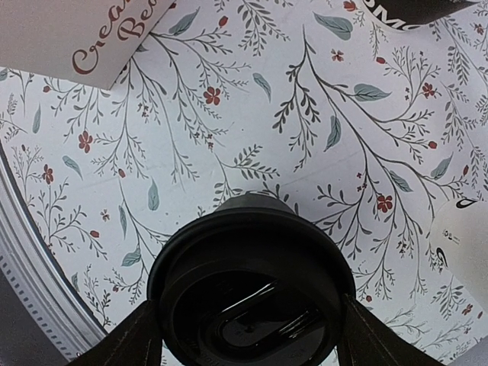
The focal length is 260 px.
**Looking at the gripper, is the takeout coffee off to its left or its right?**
Right

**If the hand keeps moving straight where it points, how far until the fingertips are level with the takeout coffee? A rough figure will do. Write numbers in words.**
One hundred eight millimetres

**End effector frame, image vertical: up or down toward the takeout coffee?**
Up

